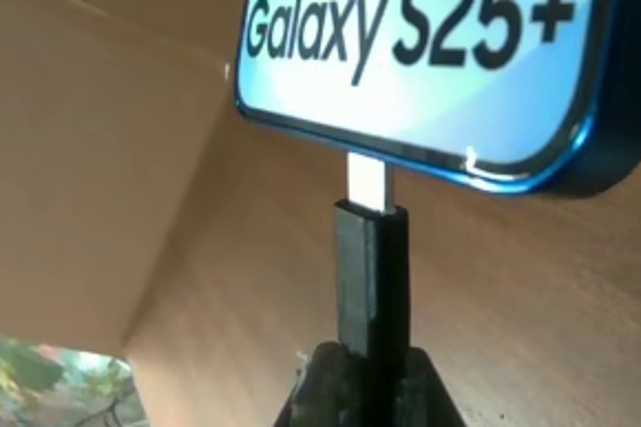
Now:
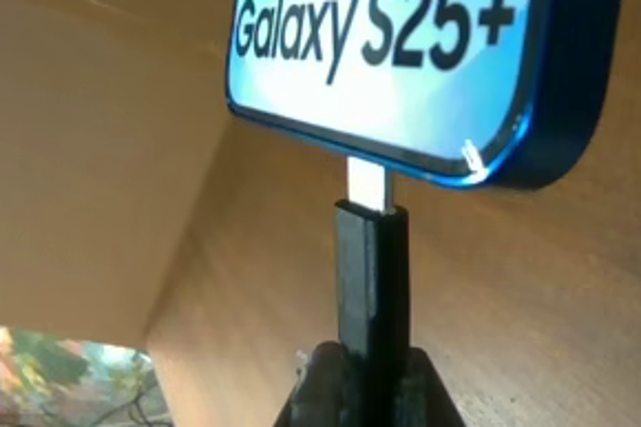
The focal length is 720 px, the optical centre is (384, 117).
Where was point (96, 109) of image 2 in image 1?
[80, 112]
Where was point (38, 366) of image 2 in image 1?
[12, 371]
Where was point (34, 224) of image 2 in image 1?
[13, 228]
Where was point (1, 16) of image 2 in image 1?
out of view
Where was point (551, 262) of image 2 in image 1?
[543, 277]
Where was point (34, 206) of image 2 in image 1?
[14, 210]
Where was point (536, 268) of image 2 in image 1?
[527, 283]
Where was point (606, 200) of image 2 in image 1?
[600, 215]
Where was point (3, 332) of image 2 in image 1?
out of view
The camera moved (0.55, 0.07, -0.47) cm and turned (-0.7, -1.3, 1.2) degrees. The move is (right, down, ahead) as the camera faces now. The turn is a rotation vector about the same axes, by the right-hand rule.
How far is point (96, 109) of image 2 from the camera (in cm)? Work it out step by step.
Same point in image 1: (80, 112)
Lens distortion: small
Corrected for the turn = (80, 112) rotated by (0.7, 1.3, -1.2) degrees = (99, 109)
Parallax in x = 99 - 96 = 3 px, too small to triangulate
Depth by eye ≈ 85.7 cm
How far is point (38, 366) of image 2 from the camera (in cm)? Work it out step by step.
Same point in image 1: (12, 371)
Lens distortion: small
Corrected for the turn = (12, 371) rotated by (0.7, 1.3, -1.2) degrees = (39, 366)
Parallax in x = 39 - 38 = 1 px, too small to triangulate
Depth by eye ≈ 230.6 cm
